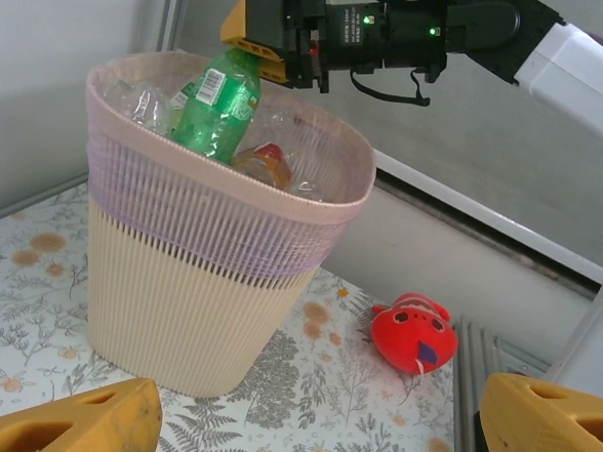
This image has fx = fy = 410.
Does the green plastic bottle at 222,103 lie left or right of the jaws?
Easy: left.
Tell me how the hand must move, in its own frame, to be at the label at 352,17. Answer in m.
It's 0.029 metres right, 0.102 metres up and 0.330 metres forward in the gripper's frame.
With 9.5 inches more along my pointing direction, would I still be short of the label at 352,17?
yep
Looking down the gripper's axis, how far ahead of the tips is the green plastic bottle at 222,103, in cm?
Approximately 31.1 centimetres.
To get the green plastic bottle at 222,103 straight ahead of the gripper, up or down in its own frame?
You'd move up.
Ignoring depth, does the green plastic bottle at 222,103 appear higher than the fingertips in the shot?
Yep.
